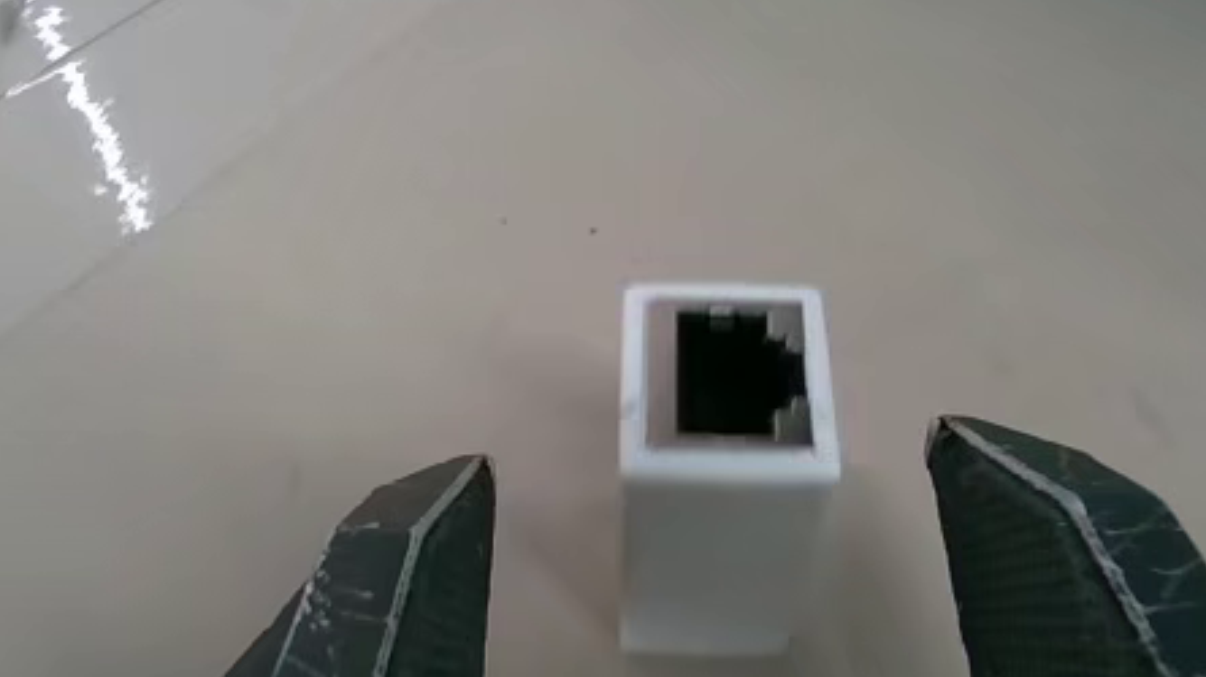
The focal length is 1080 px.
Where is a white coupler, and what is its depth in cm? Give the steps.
Position in the image: (724, 469)
Edges: (621, 469), (838, 469)
Size in pixels = 838 - 621 = 217 px
Real size: about 1.6 cm
Depth = focal length * real size / size in pixels = 1080 * 1.6 / 217 = 8.0 cm
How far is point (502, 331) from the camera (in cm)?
13.1
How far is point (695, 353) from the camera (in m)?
0.094
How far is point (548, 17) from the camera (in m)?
0.169
